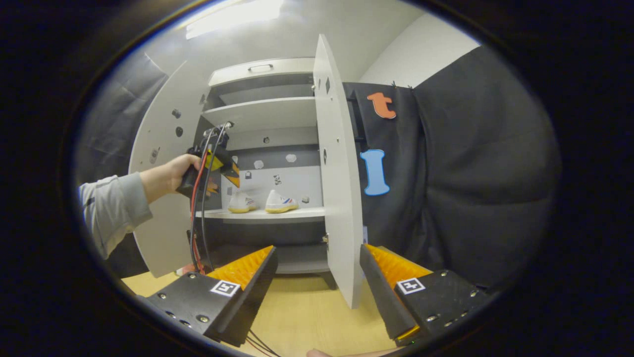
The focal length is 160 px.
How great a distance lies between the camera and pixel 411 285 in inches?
2.47

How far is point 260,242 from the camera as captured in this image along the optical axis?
70.5 centimetres

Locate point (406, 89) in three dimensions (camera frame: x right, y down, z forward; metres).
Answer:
(0.819, -0.970, 1.060)

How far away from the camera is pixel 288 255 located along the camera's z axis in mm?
533

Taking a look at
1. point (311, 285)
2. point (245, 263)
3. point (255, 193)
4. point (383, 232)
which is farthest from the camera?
point (383, 232)

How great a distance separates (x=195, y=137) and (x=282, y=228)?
612 millimetres

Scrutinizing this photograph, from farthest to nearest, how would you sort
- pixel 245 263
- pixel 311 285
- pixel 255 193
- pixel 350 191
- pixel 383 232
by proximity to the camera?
pixel 383 232, pixel 255 193, pixel 311 285, pixel 350 191, pixel 245 263

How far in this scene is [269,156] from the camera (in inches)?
30.96

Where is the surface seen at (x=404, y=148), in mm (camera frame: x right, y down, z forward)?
(608, -265, 980)

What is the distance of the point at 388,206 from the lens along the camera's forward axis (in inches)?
37.62

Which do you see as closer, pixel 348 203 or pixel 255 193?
pixel 348 203

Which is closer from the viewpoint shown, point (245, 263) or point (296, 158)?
point (245, 263)

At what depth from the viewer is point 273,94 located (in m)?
0.699

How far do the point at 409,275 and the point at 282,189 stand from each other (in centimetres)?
73.4

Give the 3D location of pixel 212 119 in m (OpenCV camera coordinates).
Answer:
(-0.492, -0.333, 0.568)

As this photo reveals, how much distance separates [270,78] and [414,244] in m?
1.499

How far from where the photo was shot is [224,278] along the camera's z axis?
0.251 feet

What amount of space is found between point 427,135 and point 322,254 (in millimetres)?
1182

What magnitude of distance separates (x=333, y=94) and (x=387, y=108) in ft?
3.324

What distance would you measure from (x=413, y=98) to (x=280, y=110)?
1.191 metres

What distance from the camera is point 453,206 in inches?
29.31

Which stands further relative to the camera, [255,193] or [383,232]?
[383,232]

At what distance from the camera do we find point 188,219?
41.1cm
